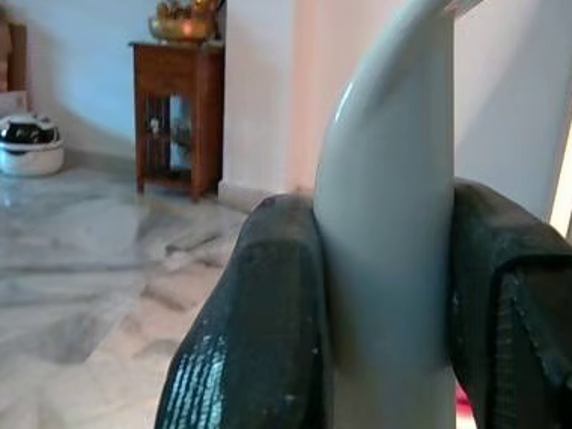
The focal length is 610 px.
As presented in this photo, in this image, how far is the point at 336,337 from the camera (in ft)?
0.281

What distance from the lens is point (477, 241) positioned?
70 millimetres

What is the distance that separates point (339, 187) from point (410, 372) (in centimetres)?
2.8

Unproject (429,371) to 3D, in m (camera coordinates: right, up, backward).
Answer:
(0.020, -0.022, -0.085)

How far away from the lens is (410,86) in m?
0.073

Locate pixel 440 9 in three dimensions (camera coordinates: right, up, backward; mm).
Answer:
(17, 23, -68)

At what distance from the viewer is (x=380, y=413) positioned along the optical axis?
0.284 ft

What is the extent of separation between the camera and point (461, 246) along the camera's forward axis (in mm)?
76

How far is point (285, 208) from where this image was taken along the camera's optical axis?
0.279 ft

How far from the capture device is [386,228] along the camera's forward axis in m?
0.078

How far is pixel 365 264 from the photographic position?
3.15 inches

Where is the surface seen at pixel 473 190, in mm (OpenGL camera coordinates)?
(26, 3, -82)

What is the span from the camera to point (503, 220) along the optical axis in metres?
0.071
